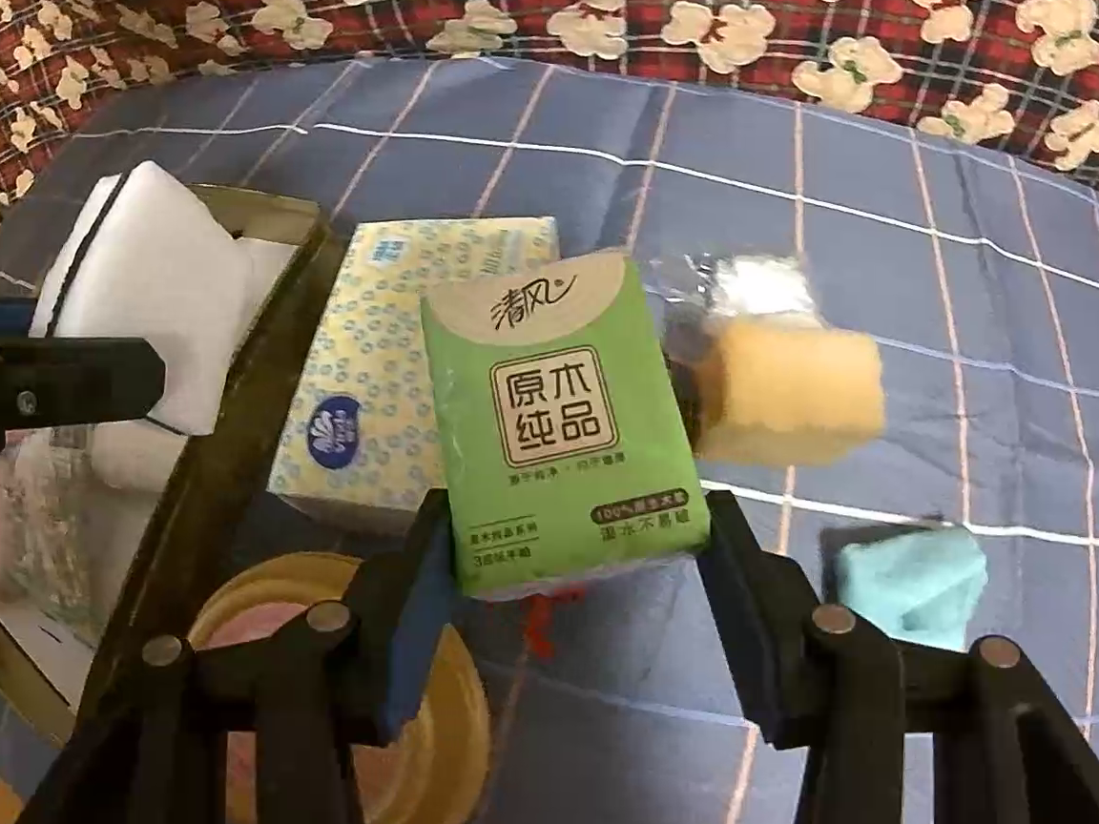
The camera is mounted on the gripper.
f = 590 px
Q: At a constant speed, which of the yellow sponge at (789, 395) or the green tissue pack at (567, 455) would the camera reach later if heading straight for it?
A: the yellow sponge
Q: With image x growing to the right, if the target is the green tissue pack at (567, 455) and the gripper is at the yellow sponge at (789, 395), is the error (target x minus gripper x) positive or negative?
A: negative
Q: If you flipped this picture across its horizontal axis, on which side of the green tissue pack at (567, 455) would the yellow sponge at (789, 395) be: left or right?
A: right
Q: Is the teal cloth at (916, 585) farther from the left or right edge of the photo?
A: left
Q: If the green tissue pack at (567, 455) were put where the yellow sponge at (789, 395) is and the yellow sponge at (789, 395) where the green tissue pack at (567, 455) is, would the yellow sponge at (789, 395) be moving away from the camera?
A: no
